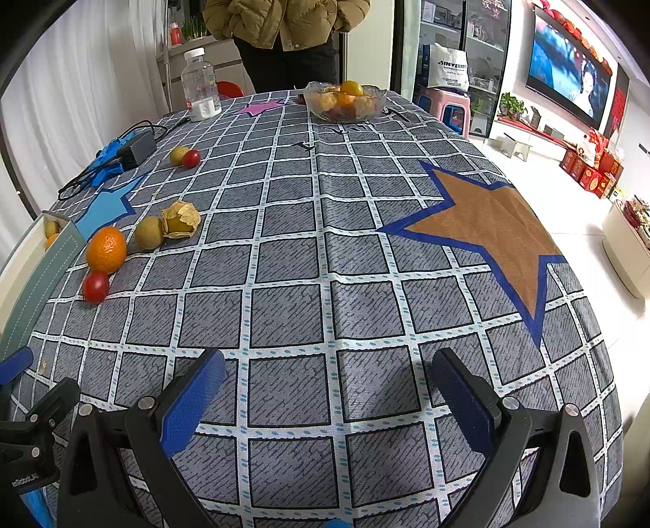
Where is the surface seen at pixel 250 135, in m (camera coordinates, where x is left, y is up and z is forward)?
(0.105, 0.185, 0.285)

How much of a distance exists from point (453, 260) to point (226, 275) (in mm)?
141

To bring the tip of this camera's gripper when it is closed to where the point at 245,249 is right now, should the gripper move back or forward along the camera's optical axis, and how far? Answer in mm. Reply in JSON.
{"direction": "forward", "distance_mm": 25}

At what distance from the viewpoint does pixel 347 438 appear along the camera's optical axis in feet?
0.294

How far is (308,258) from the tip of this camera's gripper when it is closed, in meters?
0.052

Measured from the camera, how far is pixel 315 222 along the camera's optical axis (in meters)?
0.168

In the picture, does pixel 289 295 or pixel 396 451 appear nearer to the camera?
pixel 396 451

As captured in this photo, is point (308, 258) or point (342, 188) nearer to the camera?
point (308, 258)

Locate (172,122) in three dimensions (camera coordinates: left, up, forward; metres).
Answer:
(0.338, 0.328, 0.390)

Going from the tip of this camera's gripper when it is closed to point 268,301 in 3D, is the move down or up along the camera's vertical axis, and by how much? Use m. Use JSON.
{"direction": "up", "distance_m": 0.023}

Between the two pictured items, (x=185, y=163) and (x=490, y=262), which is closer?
(x=490, y=262)

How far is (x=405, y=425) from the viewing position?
9.2 cm

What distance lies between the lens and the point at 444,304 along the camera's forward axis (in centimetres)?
13.0

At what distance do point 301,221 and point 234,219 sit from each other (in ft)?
0.166

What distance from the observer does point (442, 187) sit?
19.9 centimetres

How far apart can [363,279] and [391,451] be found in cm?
9.0

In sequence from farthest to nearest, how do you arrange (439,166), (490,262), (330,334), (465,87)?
(465,87), (439,166), (490,262), (330,334)

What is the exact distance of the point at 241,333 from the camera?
11.9 centimetres

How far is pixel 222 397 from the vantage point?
0.323 ft

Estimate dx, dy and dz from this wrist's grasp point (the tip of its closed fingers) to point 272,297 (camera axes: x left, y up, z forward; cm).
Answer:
(3.2, 2.5, 0.3)

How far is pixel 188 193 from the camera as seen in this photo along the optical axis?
0.656ft

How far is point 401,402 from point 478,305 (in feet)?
0.239

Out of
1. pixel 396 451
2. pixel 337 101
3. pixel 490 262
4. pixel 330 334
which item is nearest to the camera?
pixel 396 451

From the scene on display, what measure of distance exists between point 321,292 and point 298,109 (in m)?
0.370

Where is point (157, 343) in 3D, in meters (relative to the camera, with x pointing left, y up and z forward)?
(0.095, -0.037, 0.112)

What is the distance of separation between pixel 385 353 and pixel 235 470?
88 millimetres

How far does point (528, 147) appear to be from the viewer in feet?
4.868
